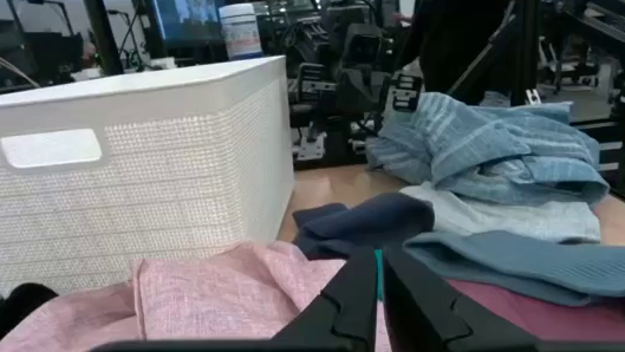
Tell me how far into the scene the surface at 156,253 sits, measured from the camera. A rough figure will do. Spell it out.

Thirty-six centimetres

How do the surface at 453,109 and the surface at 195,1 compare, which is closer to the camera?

The surface at 453,109

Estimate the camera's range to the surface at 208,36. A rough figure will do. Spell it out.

One hundred thirty-two centimetres

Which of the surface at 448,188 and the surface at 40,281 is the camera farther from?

The surface at 448,188

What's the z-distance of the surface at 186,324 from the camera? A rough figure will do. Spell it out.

Twenty centimetres

